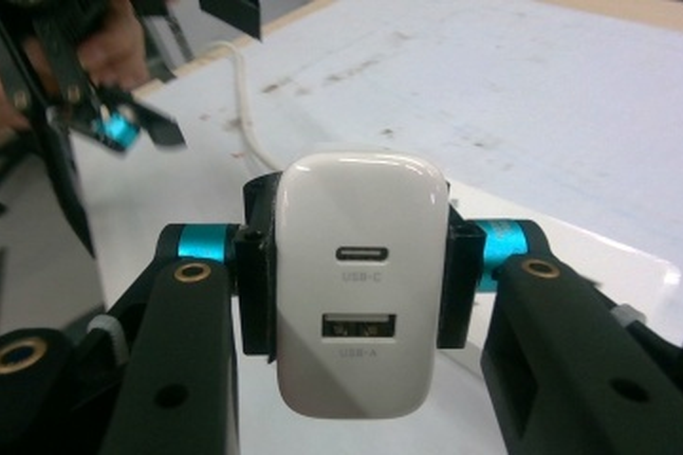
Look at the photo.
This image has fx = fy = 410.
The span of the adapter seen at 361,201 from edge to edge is 1.3 in.
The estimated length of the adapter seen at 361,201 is 2.3 in.
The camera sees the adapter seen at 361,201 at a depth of 3.3 in.
